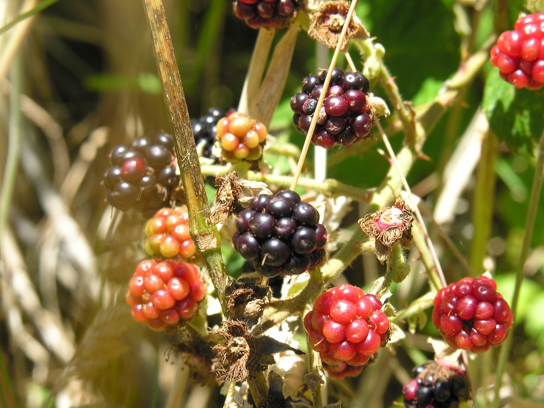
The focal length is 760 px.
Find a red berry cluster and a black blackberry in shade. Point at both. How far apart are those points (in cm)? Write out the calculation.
Red berry cluster: at (347, 326), depth ≈ 14.6 cm
Black blackberry in shade: at (280, 234), depth ≈ 14.2 cm
Gap in the image plane ≈ 2.2 cm
Depth gap = 14.6 − 14.2 = 0.4 cm
Straight-line distance = √(gap in the image plane² + depth gap²) = √(2.2² + 0.4²) = 2.2 cm
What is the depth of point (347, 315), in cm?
14.6
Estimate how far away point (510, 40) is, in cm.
17.8
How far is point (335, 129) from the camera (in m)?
0.160
